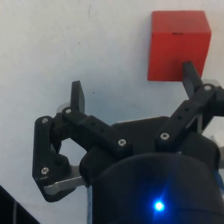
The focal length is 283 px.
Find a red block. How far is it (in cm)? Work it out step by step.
Pixel: (177, 44)
Endpoints: (179, 81), (180, 10)
Span in pixels = √((180 − 179)² + (81 − 10)²) = 71 px
Physical span ≈ 6.7 cm
Distance = focal length × physical span / span in pixels = 283 × 6.7 / 71 = 26.7 cm
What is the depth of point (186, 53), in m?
0.247
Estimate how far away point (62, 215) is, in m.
0.558
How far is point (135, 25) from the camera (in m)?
0.291
